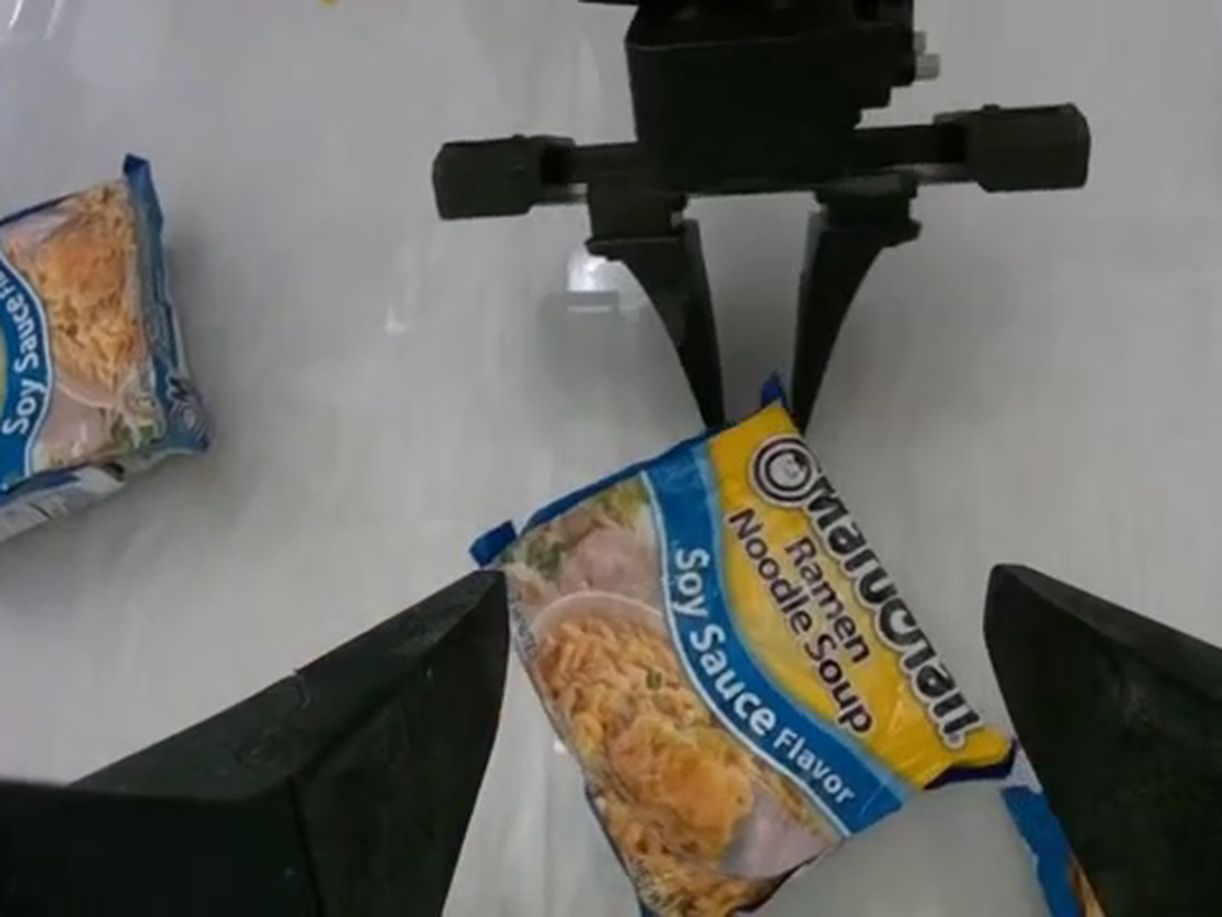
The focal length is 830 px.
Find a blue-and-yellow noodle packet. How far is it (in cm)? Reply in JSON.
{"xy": [757, 701], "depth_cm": 22.4}
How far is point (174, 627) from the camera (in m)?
0.273
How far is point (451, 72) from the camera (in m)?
0.350
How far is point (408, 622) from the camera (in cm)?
8.5
